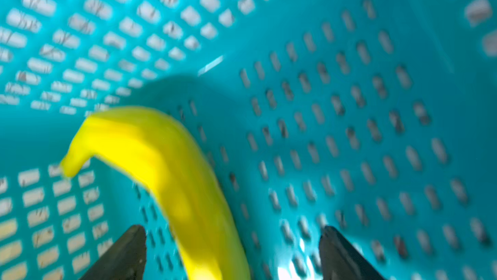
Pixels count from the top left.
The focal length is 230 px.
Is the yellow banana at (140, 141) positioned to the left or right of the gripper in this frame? That's left.
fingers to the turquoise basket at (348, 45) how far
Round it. About 9 centimetres straight-line.
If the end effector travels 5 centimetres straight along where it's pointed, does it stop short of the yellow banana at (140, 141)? No.
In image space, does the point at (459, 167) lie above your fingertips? Yes.
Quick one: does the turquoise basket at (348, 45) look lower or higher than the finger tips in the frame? The turquoise basket at (348, 45) is higher in the frame.
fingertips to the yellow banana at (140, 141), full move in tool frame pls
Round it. Go 4 centimetres left, 3 centimetres up and 3 centimetres forward.
